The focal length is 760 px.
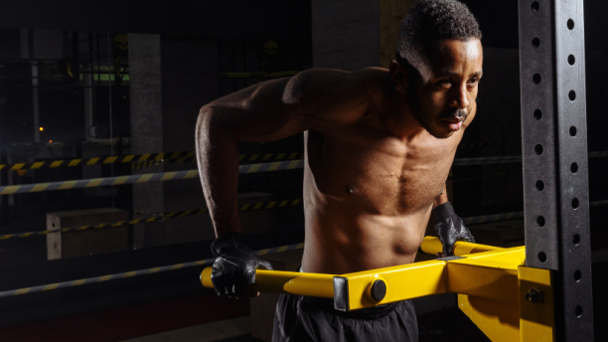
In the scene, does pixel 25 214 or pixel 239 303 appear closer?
pixel 239 303

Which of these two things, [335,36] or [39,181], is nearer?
[335,36]

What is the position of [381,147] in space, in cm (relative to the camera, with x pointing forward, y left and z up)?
(214, -22, 7)

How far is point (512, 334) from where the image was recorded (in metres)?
1.57

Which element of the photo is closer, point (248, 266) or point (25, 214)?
point (248, 266)

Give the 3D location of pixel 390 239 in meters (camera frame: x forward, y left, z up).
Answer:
(2.27, -0.26, -0.20)

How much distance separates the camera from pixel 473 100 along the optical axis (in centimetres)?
194

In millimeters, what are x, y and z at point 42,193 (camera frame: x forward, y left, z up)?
(12582, 4333, -369)

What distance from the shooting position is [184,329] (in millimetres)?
5163

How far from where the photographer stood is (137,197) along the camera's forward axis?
814 cm

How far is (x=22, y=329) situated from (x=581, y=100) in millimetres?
4862

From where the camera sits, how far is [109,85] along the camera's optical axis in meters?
7.50

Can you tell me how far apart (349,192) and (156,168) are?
599 centimetres

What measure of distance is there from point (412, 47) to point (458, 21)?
0.13 m

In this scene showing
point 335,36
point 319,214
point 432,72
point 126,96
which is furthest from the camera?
point 126,96

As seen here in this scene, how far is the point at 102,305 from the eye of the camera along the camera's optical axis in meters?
5.98

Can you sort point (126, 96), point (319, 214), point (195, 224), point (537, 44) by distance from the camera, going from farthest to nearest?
point (126, 96) → point (195, 224) → point (319, 214) → point (537, 44)

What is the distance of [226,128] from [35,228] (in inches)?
352

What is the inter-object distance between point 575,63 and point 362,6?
3.95 metres

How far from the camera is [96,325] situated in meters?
5.43

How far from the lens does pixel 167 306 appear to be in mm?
5929

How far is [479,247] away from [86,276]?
470 cm

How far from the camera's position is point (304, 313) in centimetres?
224
